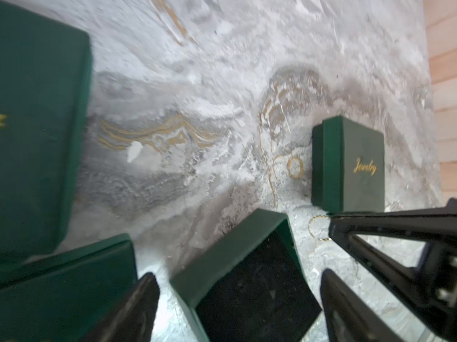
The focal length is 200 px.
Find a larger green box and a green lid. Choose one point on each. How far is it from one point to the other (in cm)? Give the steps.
Larger green box: at (22, 59), depth ≈ 7.3 cm
Green lid: at (44, 302), depth ≈ 8.5 cm
Difference across the image ≈ 8.9 cm
Depth difference = 8.5 - 7.3 = 1.2 cm
Total distance = sqrt(difference across the image^2 + depth difference^2) = sqrt(8.9^2 + 1.2^2) = 9.0 cm
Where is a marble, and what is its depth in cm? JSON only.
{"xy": [229, 61], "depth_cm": 16.4}
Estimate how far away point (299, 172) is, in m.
0.202
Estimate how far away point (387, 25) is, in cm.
34.0
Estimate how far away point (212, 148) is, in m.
0.152
